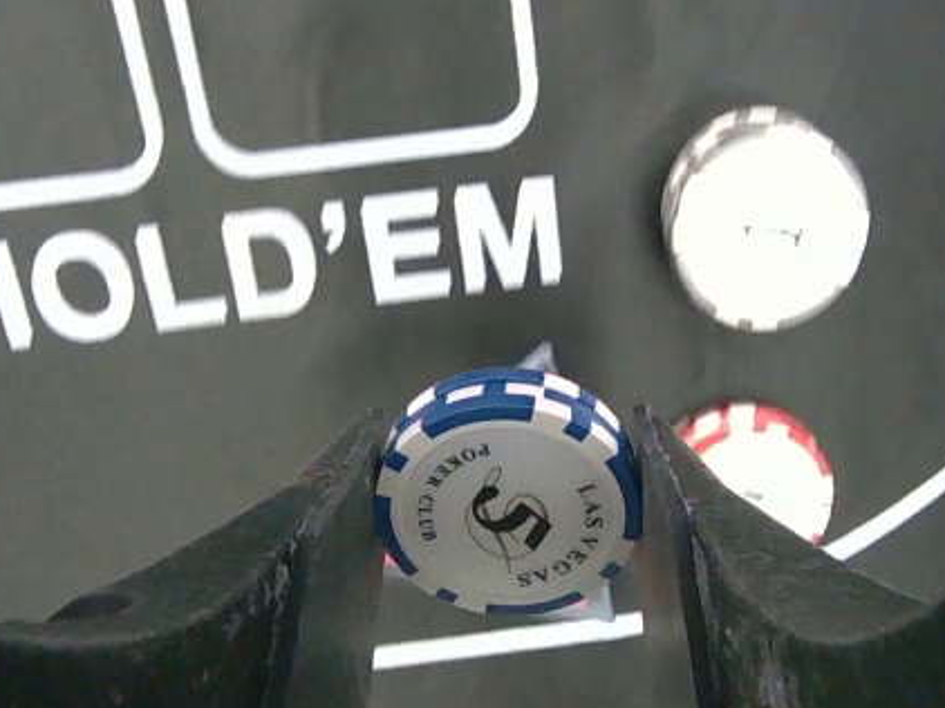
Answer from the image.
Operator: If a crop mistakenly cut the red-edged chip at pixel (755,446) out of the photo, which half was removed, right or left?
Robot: Right.
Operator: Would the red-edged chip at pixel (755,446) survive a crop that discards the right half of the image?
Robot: No.
